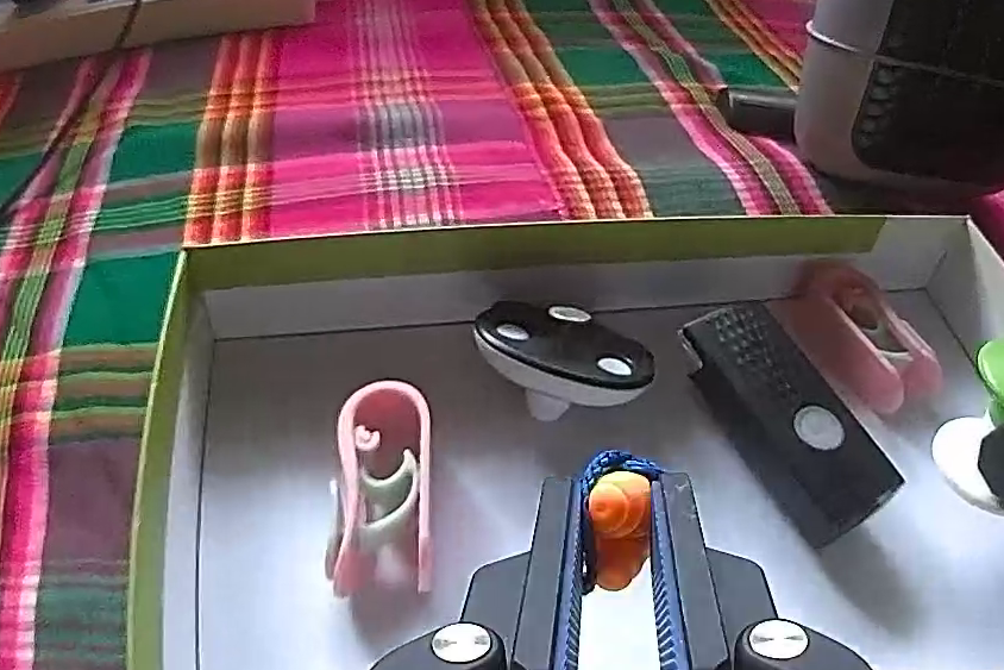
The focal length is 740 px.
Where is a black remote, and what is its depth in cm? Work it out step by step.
Location: (788, 424)
Edge pixels: (739, 451), (827, 382)
Span in the image = √((827 − 739)² + (451 − 382)²) = 112 px
Physical span ≈ 2.8 cm
Distance = focal length × physical span ÷ span in the image = 740 × 2.8 ÷ 112 = 18.5 cm
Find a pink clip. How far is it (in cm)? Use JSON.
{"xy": [384, 456], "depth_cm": 15.5}
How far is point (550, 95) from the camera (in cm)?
29.8
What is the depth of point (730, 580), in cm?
8.9
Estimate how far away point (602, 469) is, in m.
0.121
